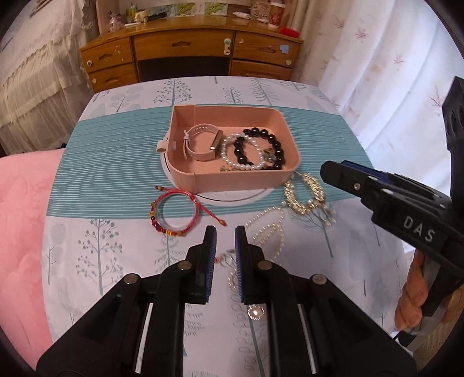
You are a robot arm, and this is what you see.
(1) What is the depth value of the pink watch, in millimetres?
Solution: about 284 mm
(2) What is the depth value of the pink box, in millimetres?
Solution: about 198 mm
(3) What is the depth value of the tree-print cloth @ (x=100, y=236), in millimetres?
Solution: about 189 mm
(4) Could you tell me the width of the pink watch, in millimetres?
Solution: about 57 mm
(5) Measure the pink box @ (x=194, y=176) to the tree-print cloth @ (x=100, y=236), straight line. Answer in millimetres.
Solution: about 157 mm
